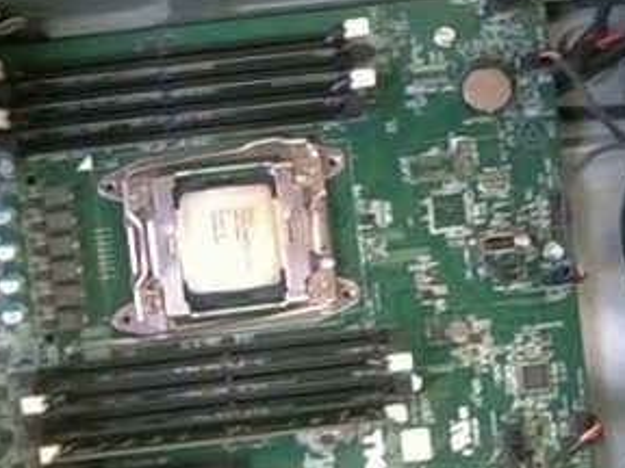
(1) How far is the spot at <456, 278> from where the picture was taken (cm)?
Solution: It's roughly 36.6 centimeters from the lens.
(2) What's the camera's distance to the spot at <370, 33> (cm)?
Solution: Depth: 36.8 centimeters.
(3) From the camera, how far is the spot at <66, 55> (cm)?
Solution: It's roughly 35.2 centimeters from the lens.
